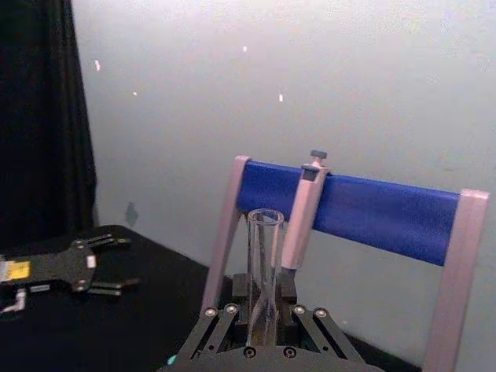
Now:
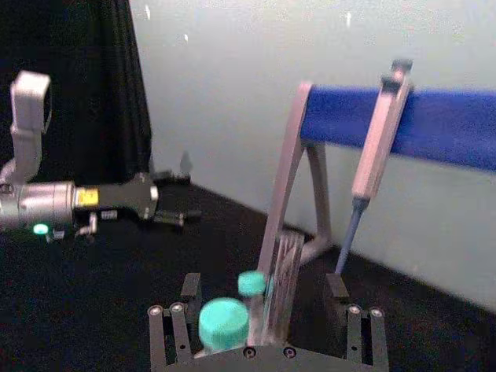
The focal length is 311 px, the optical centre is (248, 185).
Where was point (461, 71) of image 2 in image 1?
[371, 153]
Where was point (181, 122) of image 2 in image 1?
[127, 172]
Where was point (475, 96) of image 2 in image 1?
[376, 186]
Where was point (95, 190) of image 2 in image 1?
[26, 263]
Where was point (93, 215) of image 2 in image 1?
[21, 291]
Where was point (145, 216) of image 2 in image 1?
[80, 289]
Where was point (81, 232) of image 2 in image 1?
[6, 310]
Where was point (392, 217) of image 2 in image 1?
[323, 275]
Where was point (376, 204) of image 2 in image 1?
[309, 263]
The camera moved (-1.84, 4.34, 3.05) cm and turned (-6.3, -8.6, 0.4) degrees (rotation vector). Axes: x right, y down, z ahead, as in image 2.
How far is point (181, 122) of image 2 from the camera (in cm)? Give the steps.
In image 1: (127, 172)
Lens distortion: small
With the camera's turn undone = (127, 172) rotated by (6.3, 8.6, -0.4) degrees = (177, 139)
Disparity in y = 139 - 122 = 17 px
Pixels from centre = 139 - 185 = -46 px
Depth = (focal length * move down - pixels from centre * move ahead) / disparity = (311 * 4.34 - (-46) * 3.05) / 17 = (1349.74 - (-140.3)) / 17 = 1490.04 / 17 = 87.6 cm
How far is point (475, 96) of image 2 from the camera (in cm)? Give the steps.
In image 1: (376, 186)
Lens distortion: small
With the camera's turn undone = (376, 186) rotated by (6.3, 8.6, -0.4) degrees = (436, 149)
Disparity in y = 149 - 96 = 53 px
Pixels from centre = 149 - 185 = -36 px
Depth = (focal length * move down - pixels from centre * move ahead) / disparity = (311 * 4.34 - (-36) * 3.05) / 53 = (1349.74 - (-109.8)) / 53 = 1459.54 / 53 = 27.5 cm
